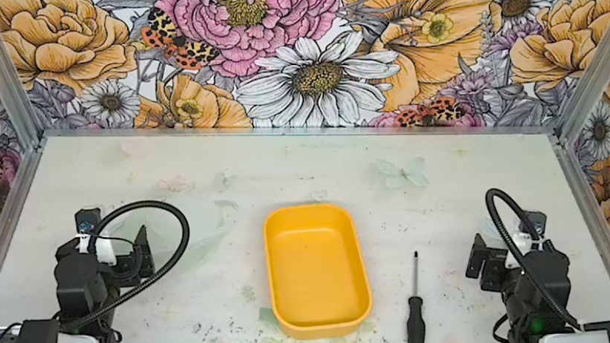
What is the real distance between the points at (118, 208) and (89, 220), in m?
0.048
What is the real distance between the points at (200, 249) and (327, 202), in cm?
27.1
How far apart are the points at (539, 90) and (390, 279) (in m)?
0.556
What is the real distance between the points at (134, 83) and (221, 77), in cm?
18.9
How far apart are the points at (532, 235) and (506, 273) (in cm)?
8.7
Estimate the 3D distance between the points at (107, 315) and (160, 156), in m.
0.504
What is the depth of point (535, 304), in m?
0.739
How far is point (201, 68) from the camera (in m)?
1.154
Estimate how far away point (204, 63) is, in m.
1.144
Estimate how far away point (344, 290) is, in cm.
98.3
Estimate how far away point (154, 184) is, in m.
1.150
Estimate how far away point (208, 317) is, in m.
0.959
